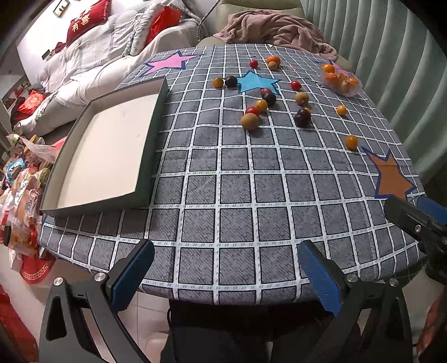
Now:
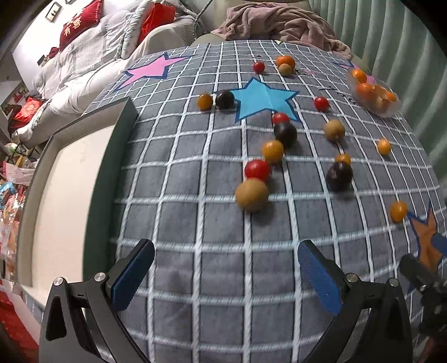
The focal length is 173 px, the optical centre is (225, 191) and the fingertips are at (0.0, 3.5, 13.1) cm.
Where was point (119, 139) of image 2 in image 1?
[161, 101]
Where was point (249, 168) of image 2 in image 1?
[247, 110]
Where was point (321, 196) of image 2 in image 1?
[292, 128]
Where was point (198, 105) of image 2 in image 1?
[213, 85]
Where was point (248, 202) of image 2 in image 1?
[247, 124]
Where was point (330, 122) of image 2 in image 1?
[298, 93]
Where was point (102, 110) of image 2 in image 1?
[145, 83]
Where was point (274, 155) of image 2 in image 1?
[261, 106]
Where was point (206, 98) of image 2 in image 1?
[218, 81]
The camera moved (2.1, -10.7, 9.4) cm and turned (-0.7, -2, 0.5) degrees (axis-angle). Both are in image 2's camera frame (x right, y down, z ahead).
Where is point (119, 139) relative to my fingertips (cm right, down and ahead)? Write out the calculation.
Match in image 1: (161, 101)
Lens distortion: too large to triangulate
Depth by eye ~ 17.4 cm
Right of the camera ~ -12.9 cm
Down from the camera ~ -6.2 cm
From the fingertips = (right, down, depth) - fingertips = (-12.9, -6.2, 17.4) - (0.0, 3.5, 13.1) = (-12.9, -9.7, 4.3) cm
Would the fingertips close on that exact spot? no
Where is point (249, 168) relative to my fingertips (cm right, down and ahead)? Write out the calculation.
Match in image 1: (247, 110)
Lens distortion: too large to triangulate
Depth by eye ~ 14.4 cm
Right of the camera = (x - centre x) * depth / focal length = (249 - 225) * 14.4 / 173 = 2.0 cm
Down from the camera = (y - centre y) * depth / focal length = (168 - 191) * 14.4 / 173 = -1.9 cm
From the fingertips = (right, down, depth) - fingertips = (2.0, -1.9, 14.4) - (0.0, 3.5, 13.1) = (2.0, -5.4, 1.3) cm
Would the fingertips close on that exact spot? no
